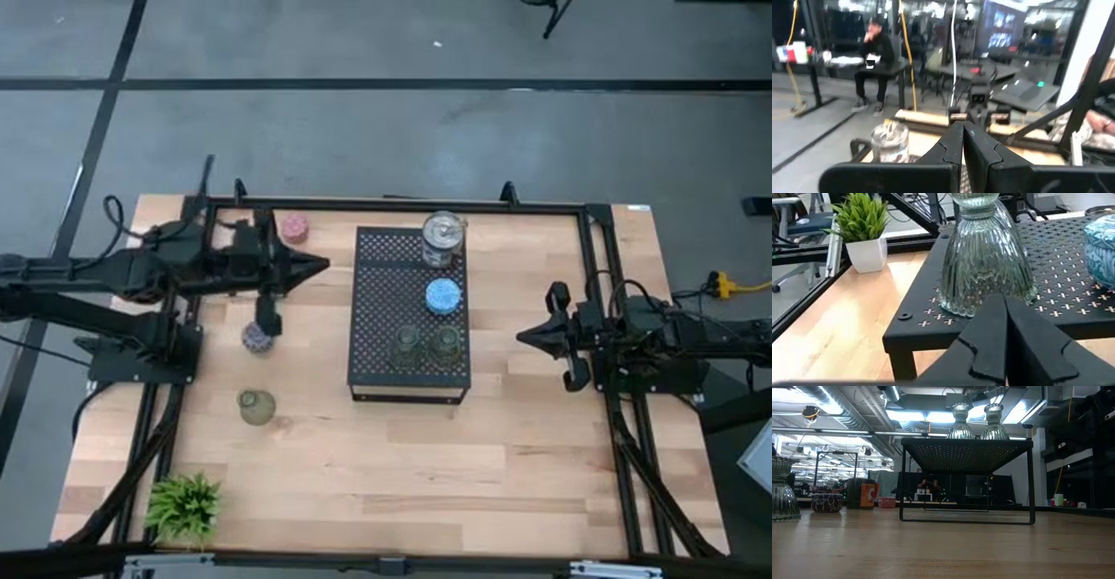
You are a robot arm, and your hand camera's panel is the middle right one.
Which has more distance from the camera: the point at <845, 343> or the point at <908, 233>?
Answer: point at <908, 233>
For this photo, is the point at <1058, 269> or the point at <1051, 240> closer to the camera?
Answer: point at <1058, 269>
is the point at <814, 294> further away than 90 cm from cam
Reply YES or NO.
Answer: NO.
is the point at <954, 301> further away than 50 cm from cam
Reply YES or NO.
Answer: NO.
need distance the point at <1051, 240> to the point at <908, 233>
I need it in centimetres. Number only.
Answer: 54.6
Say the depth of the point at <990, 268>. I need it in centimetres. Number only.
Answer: 20.6
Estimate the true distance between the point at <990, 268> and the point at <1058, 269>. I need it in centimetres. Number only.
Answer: 7.2
